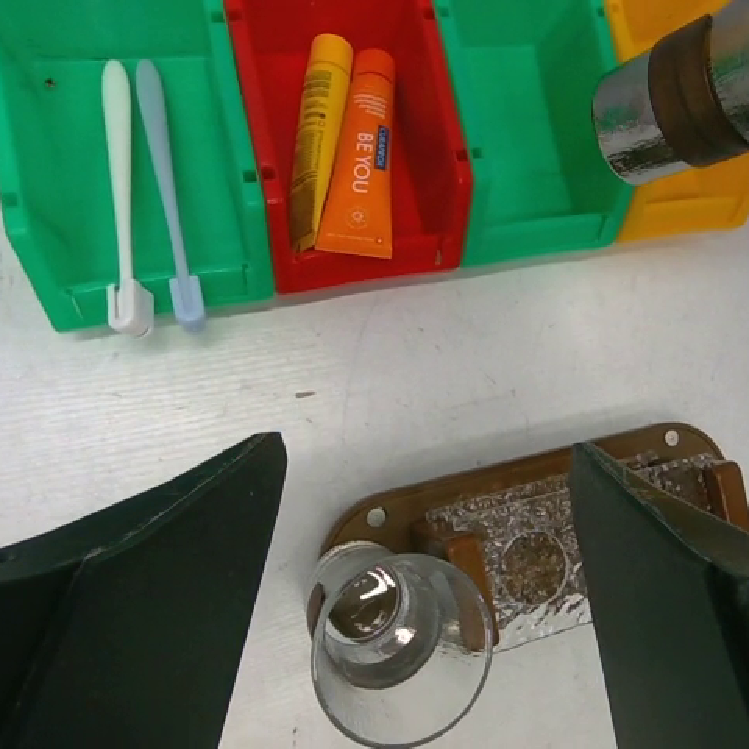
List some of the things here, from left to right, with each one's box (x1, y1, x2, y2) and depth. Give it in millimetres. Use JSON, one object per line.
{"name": "white toothbrush", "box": [101, 61, 154, 337], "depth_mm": 316}
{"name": "white toothbrush", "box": [136, 61, 206, 332], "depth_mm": 326}
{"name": "red plastic bin", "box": [225, 0, 473, 293], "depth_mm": 393}
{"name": "yellow toothpaste tube", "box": [289, 34, 353, 253], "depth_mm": 388}
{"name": "clear glass cup", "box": [309, 541, 493, 749], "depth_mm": 331}
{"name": "orange toothpaste tube", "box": [315, 50, 395, 259], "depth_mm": 372}
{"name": "green plastic bin", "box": [435, 0, 632, 267], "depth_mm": 464}

